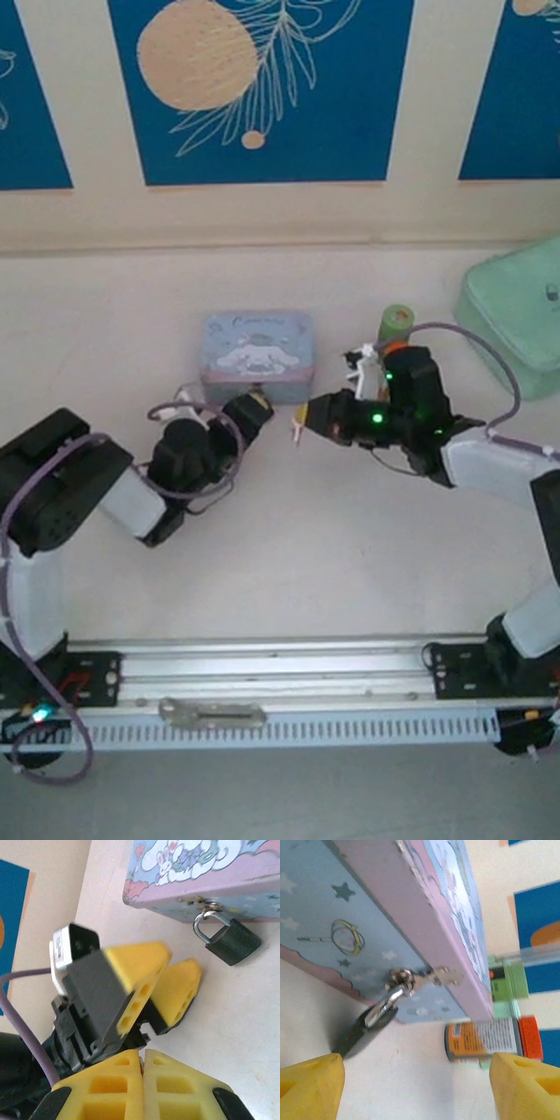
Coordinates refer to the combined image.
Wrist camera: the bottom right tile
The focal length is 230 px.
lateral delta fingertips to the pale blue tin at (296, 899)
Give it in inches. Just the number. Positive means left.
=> 1.5
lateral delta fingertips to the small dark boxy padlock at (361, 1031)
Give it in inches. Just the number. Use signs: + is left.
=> 1.0
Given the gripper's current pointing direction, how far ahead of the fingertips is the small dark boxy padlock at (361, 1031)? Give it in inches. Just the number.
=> 0.7
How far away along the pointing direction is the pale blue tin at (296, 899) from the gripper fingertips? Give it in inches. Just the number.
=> 0.3
